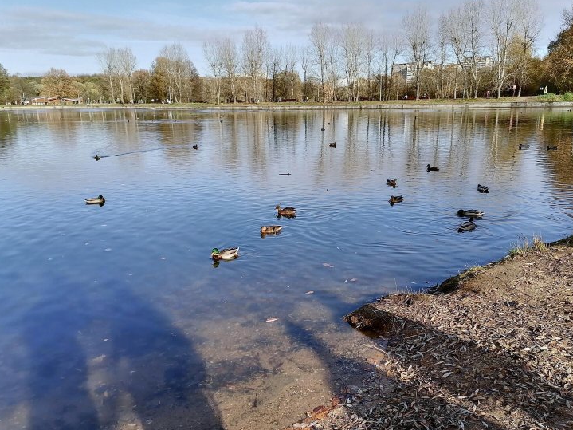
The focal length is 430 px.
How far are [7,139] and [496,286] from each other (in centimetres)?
4414

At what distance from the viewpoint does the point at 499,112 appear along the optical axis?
6503 centimetres

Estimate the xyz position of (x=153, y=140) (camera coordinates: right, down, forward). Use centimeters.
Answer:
(-1172, -660, 3884)

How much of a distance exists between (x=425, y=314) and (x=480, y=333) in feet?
3.43

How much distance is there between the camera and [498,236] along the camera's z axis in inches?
485

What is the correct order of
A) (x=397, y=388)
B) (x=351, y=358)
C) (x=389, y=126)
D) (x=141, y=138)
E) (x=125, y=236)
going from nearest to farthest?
(x=397, y=388) < (x=351, y=358) < (x=125, y=236) < (x=141, y=138) < (x=389, y=126)

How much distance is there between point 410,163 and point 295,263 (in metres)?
16.4

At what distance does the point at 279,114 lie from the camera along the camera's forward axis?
7616 cm

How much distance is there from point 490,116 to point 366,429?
2388 inches

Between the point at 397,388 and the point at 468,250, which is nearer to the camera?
the point at 397,388

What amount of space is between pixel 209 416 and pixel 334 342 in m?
2.34

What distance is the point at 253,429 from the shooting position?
5.14 meters

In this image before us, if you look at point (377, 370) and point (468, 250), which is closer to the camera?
point (377, 370)

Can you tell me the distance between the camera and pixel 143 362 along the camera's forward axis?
688 cm

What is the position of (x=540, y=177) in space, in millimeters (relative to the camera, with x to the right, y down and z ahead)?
(11971, -1765, 20191)

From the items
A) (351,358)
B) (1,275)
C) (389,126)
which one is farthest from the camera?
(389,126)

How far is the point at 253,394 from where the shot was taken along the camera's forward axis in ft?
19.2

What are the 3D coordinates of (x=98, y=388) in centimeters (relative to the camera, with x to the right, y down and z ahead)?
(-270, 250, 628)

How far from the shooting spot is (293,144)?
1323 inches

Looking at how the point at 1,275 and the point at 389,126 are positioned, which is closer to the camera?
the point at 1,275

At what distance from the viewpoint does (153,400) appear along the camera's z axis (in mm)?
5929

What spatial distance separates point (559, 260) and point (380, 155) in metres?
19.1

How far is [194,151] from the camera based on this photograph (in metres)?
31.2
